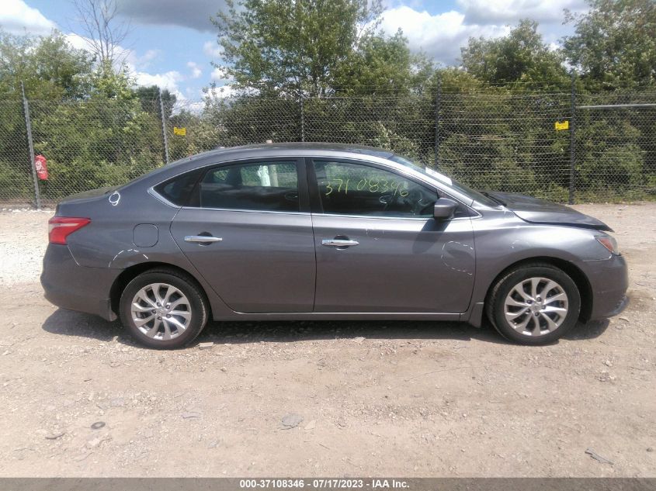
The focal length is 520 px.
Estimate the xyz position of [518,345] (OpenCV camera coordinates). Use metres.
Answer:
(1.58, 0.83, 4.33)

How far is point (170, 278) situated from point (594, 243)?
3.47 m

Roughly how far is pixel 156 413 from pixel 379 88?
1051cm

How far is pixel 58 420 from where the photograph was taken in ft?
11.3

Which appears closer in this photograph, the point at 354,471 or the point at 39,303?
the point at 354,471

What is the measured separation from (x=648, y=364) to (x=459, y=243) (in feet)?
5.56

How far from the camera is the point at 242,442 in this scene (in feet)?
10.3

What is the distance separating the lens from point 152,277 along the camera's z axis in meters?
4.31

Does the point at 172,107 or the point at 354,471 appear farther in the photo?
the point at 172,107

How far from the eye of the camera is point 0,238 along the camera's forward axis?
29.4ft

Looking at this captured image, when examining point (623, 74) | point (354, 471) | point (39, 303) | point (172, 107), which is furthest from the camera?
point (623, 74)

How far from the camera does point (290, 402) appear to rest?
3574 millimetres

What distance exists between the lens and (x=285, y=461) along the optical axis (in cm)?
296

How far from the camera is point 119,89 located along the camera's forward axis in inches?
521

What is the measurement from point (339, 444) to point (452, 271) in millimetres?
1739

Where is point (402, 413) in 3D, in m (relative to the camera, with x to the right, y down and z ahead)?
(0.49, 1.10, 3.41)

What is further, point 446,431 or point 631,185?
point 631,185

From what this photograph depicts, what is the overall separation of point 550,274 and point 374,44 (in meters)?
11.8

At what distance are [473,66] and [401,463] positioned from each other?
55.1 ft

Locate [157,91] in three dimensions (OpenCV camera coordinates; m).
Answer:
(-6.40, -5.76, 19.55)

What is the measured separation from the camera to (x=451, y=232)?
13.8 ft

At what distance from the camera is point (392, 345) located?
4387 millimetres

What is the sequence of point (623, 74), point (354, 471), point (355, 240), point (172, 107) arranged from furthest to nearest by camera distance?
point (623, 74) → point (172, 107) → point (355, 240) → point (354, 471)
